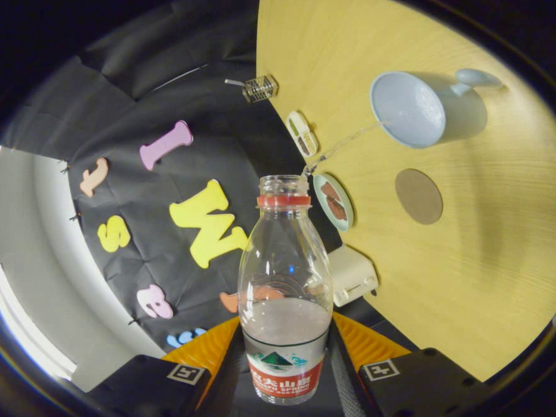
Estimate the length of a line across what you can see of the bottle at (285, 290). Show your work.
Real size ≈ 5.2 cm
Edge pixels: (238, 290), (332, 290)
Size in pixels = 332 - 238 = 94 px
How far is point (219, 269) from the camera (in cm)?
90.0
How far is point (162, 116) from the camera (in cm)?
73.8
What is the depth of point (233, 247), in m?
0.871
